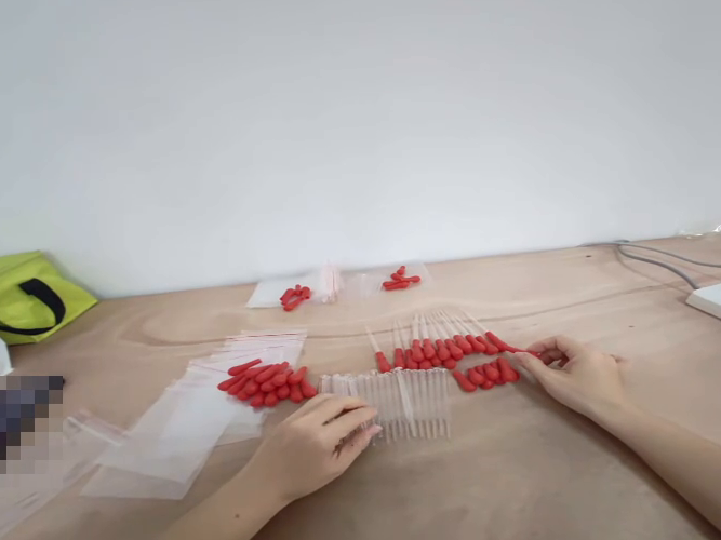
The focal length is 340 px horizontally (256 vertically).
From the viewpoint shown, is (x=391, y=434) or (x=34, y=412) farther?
(x=34, y=412)

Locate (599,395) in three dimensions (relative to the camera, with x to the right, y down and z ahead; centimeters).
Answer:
(20.8, 14.6, 26.7)

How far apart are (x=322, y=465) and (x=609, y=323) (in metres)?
0.41

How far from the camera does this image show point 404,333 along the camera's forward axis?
0.45m

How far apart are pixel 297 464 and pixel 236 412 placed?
0.466ft

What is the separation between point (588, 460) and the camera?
0.837 feet

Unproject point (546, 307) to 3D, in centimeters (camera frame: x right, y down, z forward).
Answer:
(27.0, 7.4, 46.9)

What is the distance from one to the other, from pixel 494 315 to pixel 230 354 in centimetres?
36.8

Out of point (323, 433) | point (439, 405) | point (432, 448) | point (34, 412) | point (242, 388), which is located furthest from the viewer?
point (34, 412)

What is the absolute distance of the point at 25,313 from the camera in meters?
0.58

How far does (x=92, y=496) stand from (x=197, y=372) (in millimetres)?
165

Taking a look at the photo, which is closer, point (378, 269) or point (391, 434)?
point (391, 434)

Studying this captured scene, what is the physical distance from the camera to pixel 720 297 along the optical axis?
0.41 metres

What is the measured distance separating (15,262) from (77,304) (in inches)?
4.85

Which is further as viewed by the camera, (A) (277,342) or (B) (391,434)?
(A) (277,342)

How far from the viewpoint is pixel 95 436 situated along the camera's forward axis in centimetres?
36.1

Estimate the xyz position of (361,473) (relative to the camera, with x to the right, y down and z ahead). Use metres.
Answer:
(0.001, 0.234, 0.275)

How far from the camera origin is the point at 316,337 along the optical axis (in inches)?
18.53

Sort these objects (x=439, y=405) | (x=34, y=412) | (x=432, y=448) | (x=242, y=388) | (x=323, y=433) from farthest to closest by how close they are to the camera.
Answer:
(x=34, y=412) → (x=242, y=388) → (x=439, y=405) → (x=432, y=448) → (x=323, y=433)

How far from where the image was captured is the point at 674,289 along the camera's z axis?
0.48 meters

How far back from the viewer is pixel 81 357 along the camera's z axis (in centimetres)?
51.6

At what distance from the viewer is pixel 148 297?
0.66 metres

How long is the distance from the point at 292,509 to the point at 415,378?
0.602 ft
